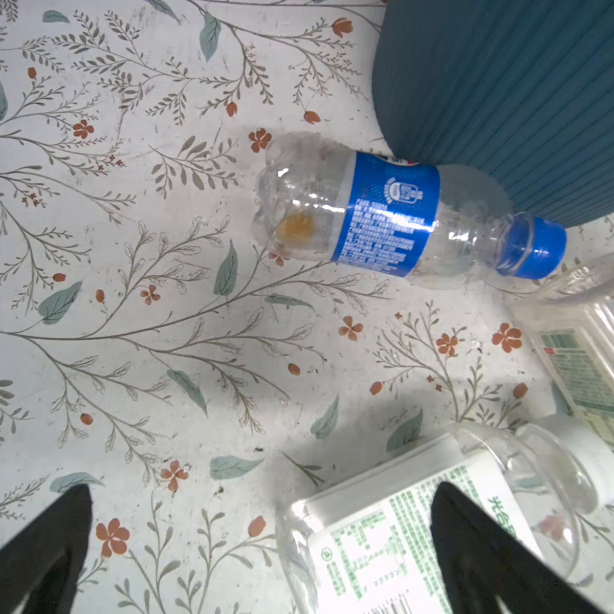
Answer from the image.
Question: If a vertical crop line were drawn between the blue-labelled bottle seen at (x=428, y=224) and the white cap seen at (x=598, y=463), which side, left or right, should you keep to retain the blue-labelled bottle seen at (x=428, y=224)? Answer in JSON.
Answer: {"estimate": "left"}

Question: Counting the white cap seen at (x=598, y=463) and the blue-labelled bottle seen at (x=428, y=224), how many lie further right in the image than the blue-labelled bottle seen at (x=428, y=224): none or one? Answer in JSON.
Answer: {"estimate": "one"}

